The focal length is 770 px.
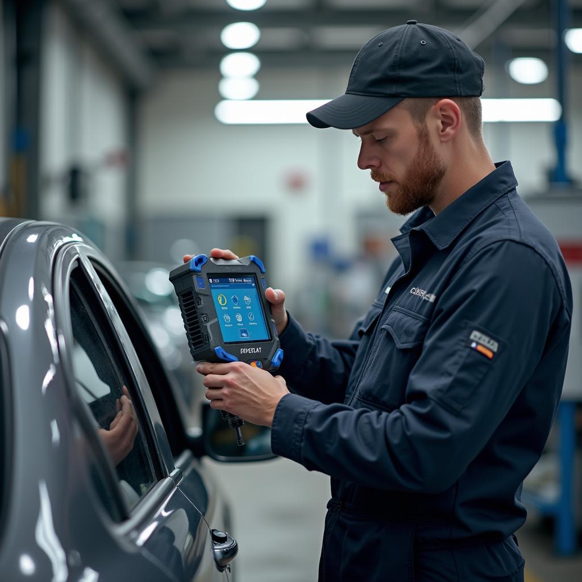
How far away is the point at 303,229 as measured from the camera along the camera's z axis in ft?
55.9

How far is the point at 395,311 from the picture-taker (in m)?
1.54

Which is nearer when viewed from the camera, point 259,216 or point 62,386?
point 62,386

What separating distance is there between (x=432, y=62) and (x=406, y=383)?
0.61 m

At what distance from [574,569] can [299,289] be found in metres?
12.5

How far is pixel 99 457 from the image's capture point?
1.07m

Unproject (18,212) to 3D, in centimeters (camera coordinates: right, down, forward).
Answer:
(-333, -96, 938)

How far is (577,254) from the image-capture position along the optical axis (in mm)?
4512

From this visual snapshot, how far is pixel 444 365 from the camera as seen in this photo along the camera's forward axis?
4.28 ft

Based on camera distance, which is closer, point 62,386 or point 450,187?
point 62,386

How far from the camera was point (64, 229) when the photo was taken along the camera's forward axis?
1.46 metres

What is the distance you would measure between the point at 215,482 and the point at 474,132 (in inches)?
45.4

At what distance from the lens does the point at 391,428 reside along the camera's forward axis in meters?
1.32

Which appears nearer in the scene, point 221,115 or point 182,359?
point 182,359

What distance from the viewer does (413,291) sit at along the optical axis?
4.97 feet

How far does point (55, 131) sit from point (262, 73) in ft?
21.4

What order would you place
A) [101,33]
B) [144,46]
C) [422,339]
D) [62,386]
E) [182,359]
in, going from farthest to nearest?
[144,46]
[101,33]
[182,359]
[422,339]
[62,386]

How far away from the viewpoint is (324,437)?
4.45 ft

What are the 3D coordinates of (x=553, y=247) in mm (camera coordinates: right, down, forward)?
(484, -80, 1416)

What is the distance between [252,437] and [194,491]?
477mm

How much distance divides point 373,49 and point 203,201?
15.8 metres

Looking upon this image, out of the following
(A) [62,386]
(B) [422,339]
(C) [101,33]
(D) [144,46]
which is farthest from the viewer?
(D) [144,46]

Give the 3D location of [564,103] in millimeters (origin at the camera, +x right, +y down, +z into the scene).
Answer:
(1709, -1172, 4797)
